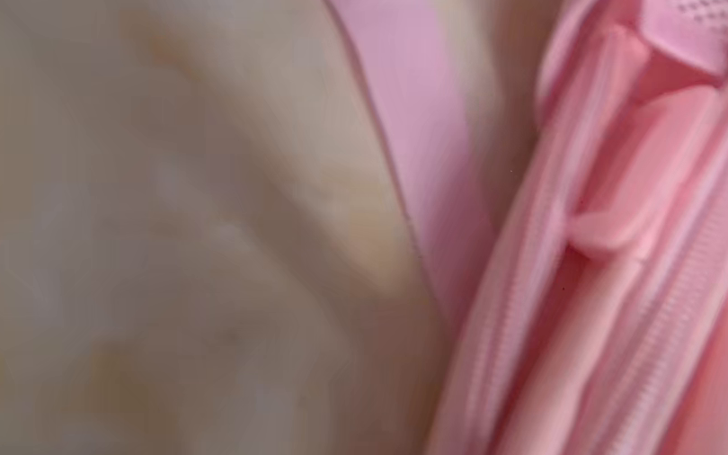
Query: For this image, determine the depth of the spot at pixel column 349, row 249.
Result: The spot at pixel column 349, row 249 sits about 134 mm away.
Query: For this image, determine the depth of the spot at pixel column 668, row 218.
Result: The spot at pixel column 668, row 218 sits about 118 mm away.
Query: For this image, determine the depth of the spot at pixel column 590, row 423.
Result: The spot at pixel column 590, row 423 sits about 110 mm away.
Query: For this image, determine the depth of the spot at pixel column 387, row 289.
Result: The spot at pixel column 387, row 289 sits about 139 mm away.
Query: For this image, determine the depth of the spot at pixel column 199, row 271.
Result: The spot at pixel column 199, row 271 sits about 115 mm away.
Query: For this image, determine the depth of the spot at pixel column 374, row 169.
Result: The spot at pixel column 374, row 169 sits about 138 mm away.
